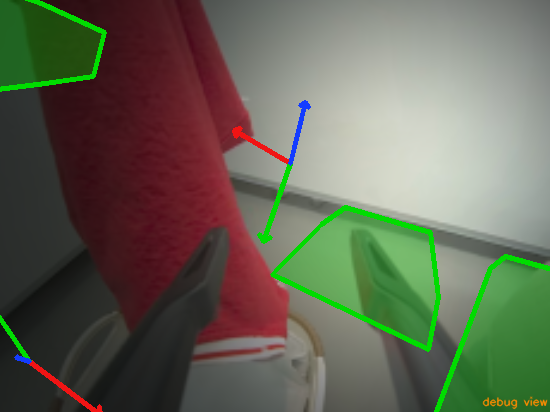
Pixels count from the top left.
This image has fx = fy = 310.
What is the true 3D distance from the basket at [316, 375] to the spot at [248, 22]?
591 millimetres
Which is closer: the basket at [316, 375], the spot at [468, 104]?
the basket at [316, 375]
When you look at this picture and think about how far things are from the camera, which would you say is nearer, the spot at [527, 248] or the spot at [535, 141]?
the spot at [535, 141]
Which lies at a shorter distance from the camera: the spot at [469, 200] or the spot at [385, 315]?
the spot at [385, 315]
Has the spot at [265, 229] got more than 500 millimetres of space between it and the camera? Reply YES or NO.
YES
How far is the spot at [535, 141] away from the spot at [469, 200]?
152 millimetres
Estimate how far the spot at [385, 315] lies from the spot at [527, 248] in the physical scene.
721 millimetres
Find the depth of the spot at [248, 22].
570 millimetres
